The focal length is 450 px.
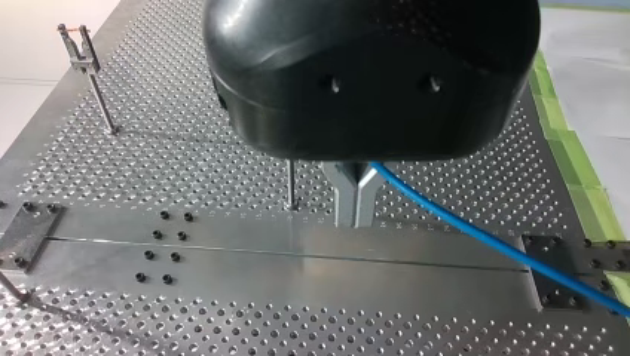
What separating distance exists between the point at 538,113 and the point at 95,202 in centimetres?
68.5

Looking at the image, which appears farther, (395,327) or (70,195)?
(70,195)

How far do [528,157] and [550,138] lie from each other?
0.220ft

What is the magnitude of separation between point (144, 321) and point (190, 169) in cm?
22.7

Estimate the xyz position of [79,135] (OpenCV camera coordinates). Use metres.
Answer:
(-0.355, -0.083, 0.670)

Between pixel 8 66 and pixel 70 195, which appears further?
pixel 8 66

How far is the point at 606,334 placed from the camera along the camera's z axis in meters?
0.49

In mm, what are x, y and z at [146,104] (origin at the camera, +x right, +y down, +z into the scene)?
(-277, -140, 722)

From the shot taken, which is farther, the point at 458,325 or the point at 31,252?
the point at 31,252

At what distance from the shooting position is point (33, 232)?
549 mm

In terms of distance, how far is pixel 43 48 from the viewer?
172.7 centimetres

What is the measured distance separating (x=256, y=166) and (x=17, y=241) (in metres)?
0.30

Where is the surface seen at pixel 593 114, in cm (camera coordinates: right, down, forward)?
(45.1, -12.7, 74.7)

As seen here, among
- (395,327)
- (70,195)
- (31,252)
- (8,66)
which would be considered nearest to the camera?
(395,327)

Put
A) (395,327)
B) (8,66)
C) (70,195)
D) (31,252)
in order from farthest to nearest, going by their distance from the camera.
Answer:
(8,66) → (70,195) → (31,252) → (395,327)

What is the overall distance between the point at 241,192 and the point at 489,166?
14.14 inches

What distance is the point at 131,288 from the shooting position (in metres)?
0.51

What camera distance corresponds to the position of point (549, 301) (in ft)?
1.68

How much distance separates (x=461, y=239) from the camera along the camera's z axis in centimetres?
57.2

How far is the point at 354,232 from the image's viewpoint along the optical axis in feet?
1.88

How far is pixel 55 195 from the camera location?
1.952ft

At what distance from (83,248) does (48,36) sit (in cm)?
151.0

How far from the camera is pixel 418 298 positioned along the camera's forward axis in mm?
514
